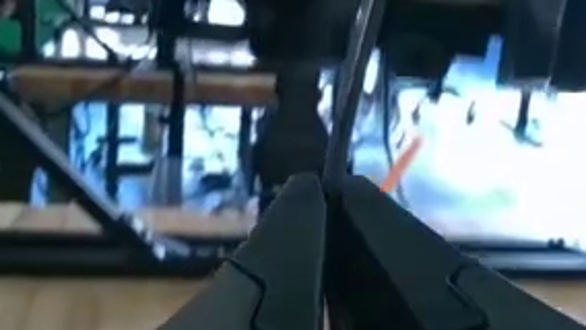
I'm wondering how far the surface at (x=554, y=188) is from the surface at (x=17, y=13). (Unit: feet) Roughly is fine. Tell me briefly.
Looks like 9 ft.
Camera-to-surface at (x=554, y=188) range? (Unit: feet) Roughly is fine. Tell me briefly.
Maybe 11 ft.
Who is nearer to the camera, the surface at (x=17, y=13) or the surface at (x=345, y=269)? Tell me briefly.
The surface at (x=345, y=269) is nearer the lens.
What's the camera depth reading for the surface at (x=155, y=69)? (Unit: feet) Roughly is fine. Tell me briefly.
Depth: 5 ft.
